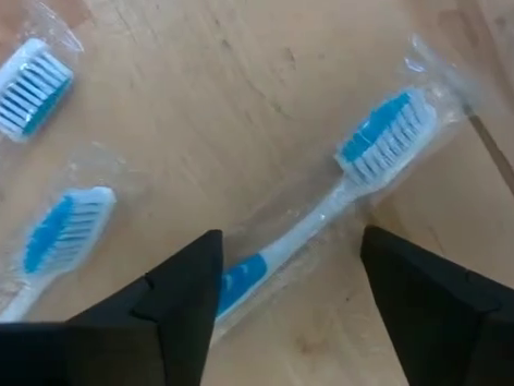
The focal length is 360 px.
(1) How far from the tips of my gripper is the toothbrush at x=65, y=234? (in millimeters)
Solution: Looks like 67 millimeters.
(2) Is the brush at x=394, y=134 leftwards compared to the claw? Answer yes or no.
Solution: No.
